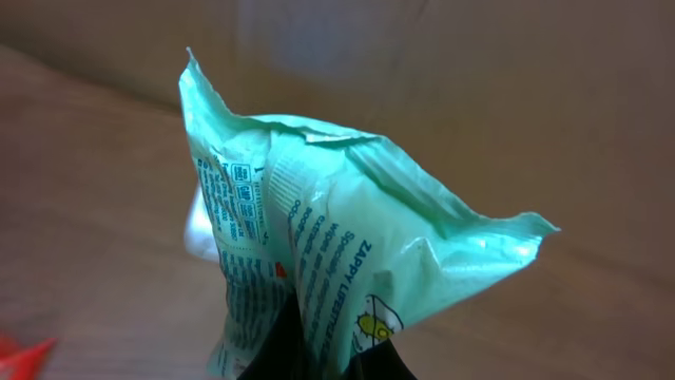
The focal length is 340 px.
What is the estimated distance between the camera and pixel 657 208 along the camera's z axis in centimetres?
36.1

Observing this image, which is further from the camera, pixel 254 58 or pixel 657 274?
pixel 657 274

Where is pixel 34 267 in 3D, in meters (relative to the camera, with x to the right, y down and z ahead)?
(-0.287, 0.076, 0.323)

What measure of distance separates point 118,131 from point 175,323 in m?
0.234

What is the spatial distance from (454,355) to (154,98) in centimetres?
47.3

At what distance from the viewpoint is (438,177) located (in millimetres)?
417

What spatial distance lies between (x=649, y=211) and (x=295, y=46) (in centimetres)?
41.3

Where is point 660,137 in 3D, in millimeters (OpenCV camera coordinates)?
(277, -43, 288)

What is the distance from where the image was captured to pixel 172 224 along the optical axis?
372 mm

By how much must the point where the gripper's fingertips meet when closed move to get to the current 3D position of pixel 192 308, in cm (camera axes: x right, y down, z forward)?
(-14.2, 8.6, 24.6)

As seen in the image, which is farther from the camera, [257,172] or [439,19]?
[439,19]

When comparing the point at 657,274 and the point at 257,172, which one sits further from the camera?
the point at 657,274

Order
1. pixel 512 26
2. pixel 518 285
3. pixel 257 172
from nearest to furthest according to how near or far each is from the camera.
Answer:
pixel 257 172, pixel 512 26, pixel 518 285

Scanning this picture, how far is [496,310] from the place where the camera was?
0.419 meters

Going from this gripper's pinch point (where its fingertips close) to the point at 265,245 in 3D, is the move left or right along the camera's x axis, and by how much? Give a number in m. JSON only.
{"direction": "left", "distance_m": 0.017}

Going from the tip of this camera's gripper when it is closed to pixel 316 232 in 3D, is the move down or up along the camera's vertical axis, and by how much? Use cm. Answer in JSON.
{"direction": "up", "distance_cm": 2.6}

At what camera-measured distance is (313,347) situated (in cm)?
6.8

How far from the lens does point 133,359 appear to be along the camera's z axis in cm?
31.1

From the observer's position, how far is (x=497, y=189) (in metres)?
0.406

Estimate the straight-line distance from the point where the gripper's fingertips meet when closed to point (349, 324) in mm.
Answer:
32

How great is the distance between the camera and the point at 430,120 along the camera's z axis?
1.125 feet

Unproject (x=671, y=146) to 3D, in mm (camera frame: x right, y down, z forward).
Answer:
(291, -36, 293)

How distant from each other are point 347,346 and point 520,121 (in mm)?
316

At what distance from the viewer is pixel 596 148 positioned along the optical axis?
31.5 centimetres

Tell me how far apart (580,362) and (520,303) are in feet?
0.315

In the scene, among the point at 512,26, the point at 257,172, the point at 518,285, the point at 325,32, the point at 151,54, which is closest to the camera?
the point at 257,172

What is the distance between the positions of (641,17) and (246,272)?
0.285 meters
